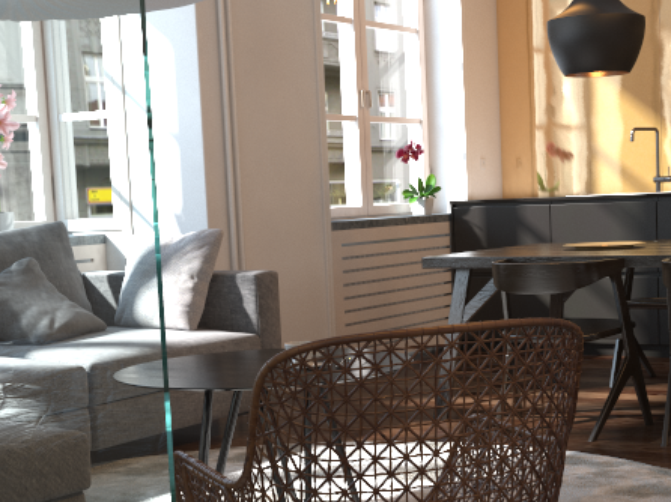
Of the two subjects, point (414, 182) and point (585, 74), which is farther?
point (414, 182)

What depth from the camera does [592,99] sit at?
26.2 feet

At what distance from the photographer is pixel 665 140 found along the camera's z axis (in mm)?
7737

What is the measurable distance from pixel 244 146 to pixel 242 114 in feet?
0.48

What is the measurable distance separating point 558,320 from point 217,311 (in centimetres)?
324

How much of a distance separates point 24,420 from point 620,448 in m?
3.35

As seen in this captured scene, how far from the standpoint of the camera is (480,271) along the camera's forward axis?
7695 millimetres

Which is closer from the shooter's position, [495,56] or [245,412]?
[245,412]

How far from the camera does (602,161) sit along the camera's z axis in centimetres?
797

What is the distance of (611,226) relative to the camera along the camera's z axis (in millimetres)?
7214

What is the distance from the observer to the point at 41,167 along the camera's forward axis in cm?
166

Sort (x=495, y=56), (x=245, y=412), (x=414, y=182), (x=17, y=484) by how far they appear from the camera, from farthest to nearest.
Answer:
(x=414, y=182), (x=495, y=56), (x=245, y=412), (x=17, y=484)

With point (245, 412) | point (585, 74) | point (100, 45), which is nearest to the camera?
point (100, 45)

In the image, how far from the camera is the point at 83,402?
165 centimetres

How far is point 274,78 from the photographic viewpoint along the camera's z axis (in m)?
6.47

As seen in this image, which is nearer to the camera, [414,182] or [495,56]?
[495,56]

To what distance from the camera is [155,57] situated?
616 cm

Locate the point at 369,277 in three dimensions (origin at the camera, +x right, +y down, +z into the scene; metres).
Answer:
(0.18, 0.14, 7.10)

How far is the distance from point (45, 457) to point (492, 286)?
12.6 ft

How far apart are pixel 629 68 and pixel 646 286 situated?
74.4 inches

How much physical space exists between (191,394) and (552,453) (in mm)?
2616

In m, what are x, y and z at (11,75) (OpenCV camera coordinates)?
(-0.40, -0.21, 1.68)

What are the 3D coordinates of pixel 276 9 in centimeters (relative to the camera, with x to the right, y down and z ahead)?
(-28, -115, 649)
